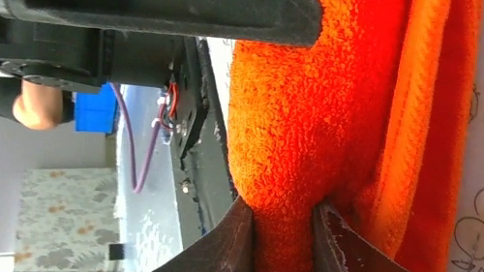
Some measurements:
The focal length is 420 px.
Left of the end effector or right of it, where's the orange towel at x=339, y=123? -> right
